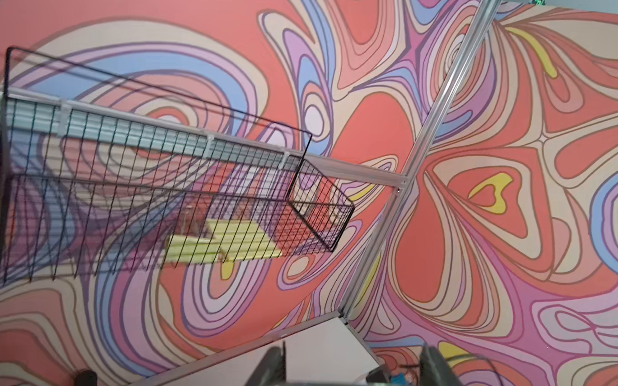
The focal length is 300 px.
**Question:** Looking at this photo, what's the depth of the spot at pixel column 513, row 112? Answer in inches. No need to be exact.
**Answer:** 26 inches from the camera.

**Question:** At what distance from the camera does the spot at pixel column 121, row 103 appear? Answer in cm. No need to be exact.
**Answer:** 41 centimeters, roughly.

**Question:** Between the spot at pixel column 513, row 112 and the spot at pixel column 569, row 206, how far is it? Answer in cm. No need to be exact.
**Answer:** That's roughly 23 centimeters.

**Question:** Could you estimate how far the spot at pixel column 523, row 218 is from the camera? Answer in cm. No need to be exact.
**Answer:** I'd estimate 63 centimeters.

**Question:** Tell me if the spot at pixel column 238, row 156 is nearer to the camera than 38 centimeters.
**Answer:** no

